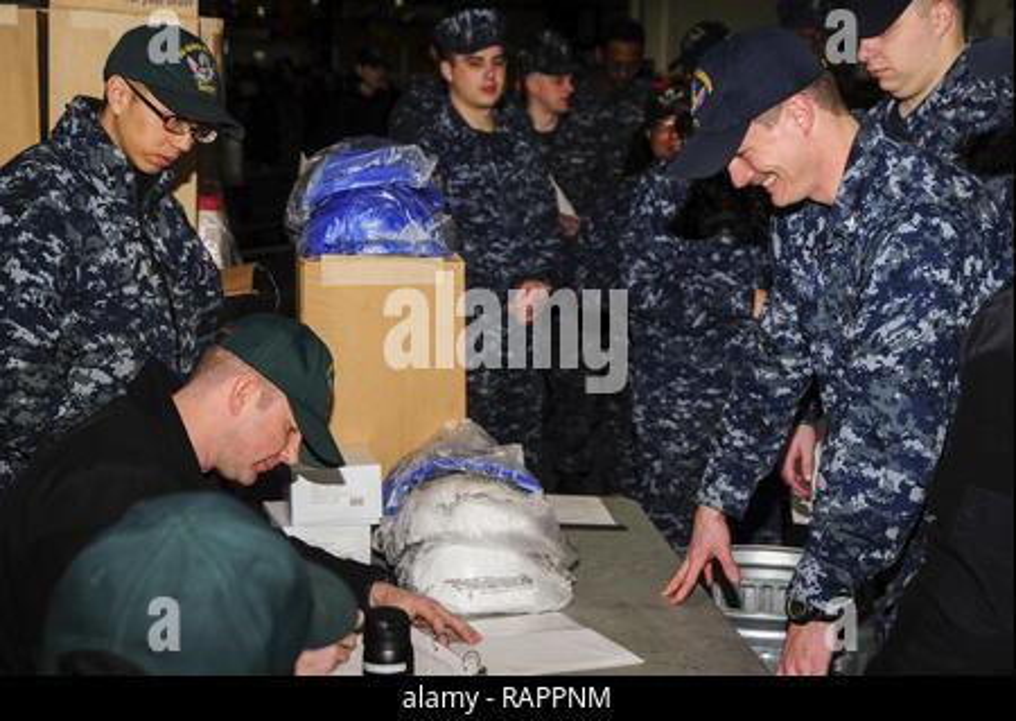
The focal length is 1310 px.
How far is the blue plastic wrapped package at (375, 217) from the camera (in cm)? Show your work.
Edge pixels: (298, 235), (452, 235)
True size ≈ 36.4 cm
Apparent size = 452 − 298 = 154 px
Depth = focal length × true size ÷ apparent size = 1310 × 36.4 ÷ 154 = 309.6 cm
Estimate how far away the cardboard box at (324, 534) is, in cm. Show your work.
Edge pixels: (263, 509), (372, 537)
True size ≈ 22.2 cm
Apparent size = √((372 − 263)² + (537 − 509)²) = 113 px
Depth = focal length × true size ÷ apparent size = 1310 × 22.2 ÷ 113 = 257.4 cm
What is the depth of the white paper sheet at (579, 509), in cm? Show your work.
Edge pixels: (547, 497), (620, 525)
True size ≈ 18.3 cm
Apparent size = √((620 − 547)² + (525 − 497)²) = 78 px
Depth = focal length × true size ÷ apparent size = 1310 × 18.3 ÷ 78 = 307.3 cm
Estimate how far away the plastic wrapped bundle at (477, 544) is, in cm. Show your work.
Edge pixels: (385, 554), (574, 554)
True size ≈ 34.8 cm
Apparent size = 574 − 385 = 189 px
Depth = focal length × true size ÷ apparent size = 1310 × 34.8 ÷ 189 = 241.2 cm
